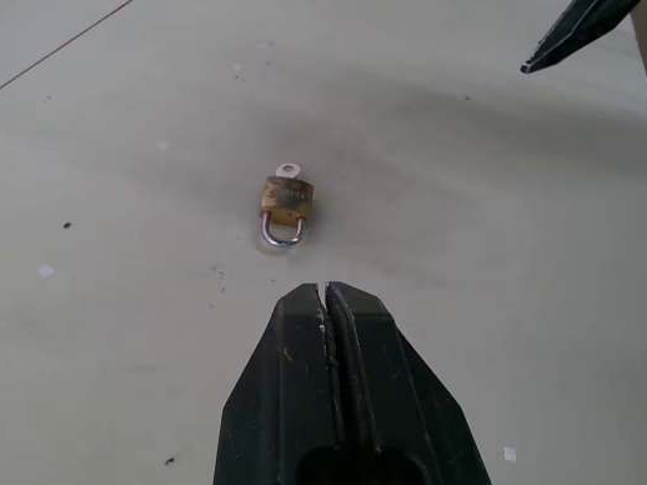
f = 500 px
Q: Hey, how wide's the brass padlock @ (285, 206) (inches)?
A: Probably around 0.9 inches.
